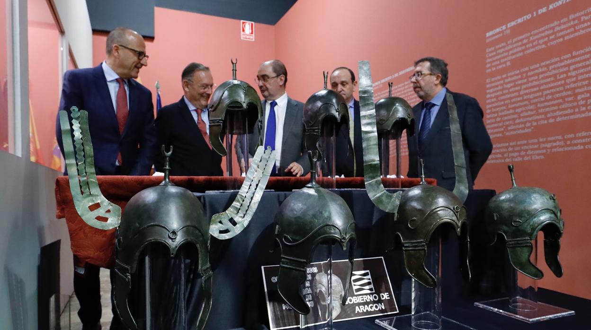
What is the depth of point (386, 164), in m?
2.830
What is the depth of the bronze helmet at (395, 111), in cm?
272.3
